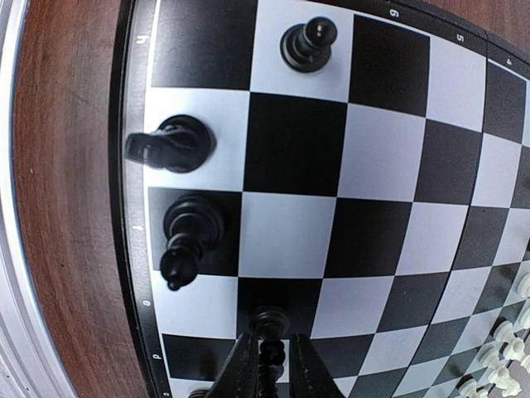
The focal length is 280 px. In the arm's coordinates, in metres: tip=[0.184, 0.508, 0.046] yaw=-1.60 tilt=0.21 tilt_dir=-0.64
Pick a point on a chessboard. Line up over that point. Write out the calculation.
Chessboard: at (367, 178)
Where the gripper would land: (273, 347)
Offset right in the image: about 0.035 m
Offset up in the image: about 0.059 m
Image right, in the arm's axes = (cos(yaw), sin(yaw)) = (cos(-1.60), sin(-1.60)) = (-0.029, -1.000)
Image up, in the arm's axes = (-sin(yaw), cos(yaw)) = (1.000, -0.029)
Move = offset right * image right + offset up * image up = 0.035 * (-0.029, -1.000) + 0.059 * (1.000, -0.029) = (0.058, -0.037) m
Target = tip + move = (0.184, 0.508) + (0.058, -0.037) = (0.242, 0.471) m
Length of the move = sqrt(0.058^2 + (-0.037)^2) = 0.069 m
Lined up to begin with (within 0.02 m)? 0.069 >= 0.02, so no
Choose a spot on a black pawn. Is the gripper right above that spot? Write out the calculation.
Black pawn: at (306, 43)
Where the gripper would land: (273, 347)
Offset right in the image: about 0.010 m
Offset up in the image: about 0.098 m
Image right, in the arm's axes = (cos(yaw), sin(yaw)) = (cos(-1.60), sin(-1.60)) = (-0.029, -1.000)
Image up, in the arm's axes = (-sin(yaw), cos(yaw)) = (1.000, -0.029)
Move = offset right * image right + offset up * image up = 0.010 * (-0.029, -1.000) + 0.098 * (1.000, -0.029) = (0.098, -0.013) m
Target = tip + move = (0.184, 0.508) + (0.098, -0.013) = (0.282, 0.495) m
Length of the move = sqrt(0.098^2 + (-0.013)^2) = 0.099 m
Lined up (within 0.02 m)? 0.099 >= 0.02, so no
